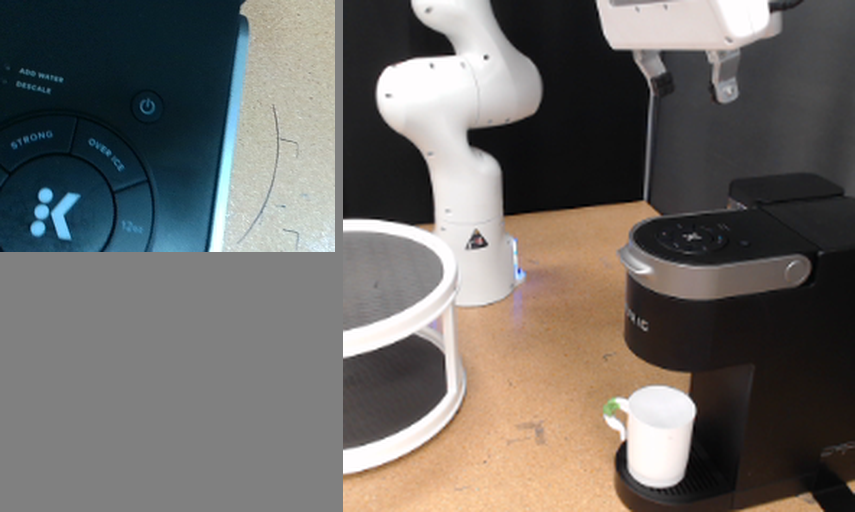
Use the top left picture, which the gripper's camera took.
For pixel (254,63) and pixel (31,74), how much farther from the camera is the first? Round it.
0.36 meters
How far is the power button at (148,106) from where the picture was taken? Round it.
0.16 meters
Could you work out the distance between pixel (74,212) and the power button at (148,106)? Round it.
0.04 meters
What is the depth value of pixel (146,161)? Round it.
0.16 meters
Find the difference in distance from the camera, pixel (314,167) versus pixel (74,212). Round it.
0.36 meters
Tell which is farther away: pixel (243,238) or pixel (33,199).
Pixel (243,238)
